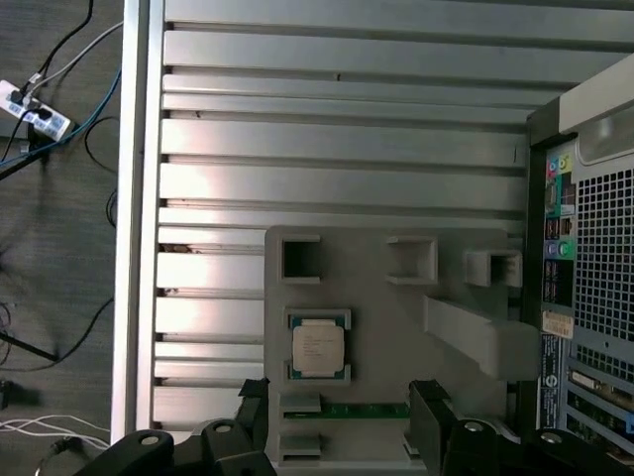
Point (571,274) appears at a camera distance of 30.2 cm.
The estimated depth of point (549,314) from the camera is 32.6 cm.
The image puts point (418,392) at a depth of 12.8 cm.
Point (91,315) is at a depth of 114.3 cm.
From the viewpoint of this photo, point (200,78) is 34.7 cm away.
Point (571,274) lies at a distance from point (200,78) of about 34.9 cm.
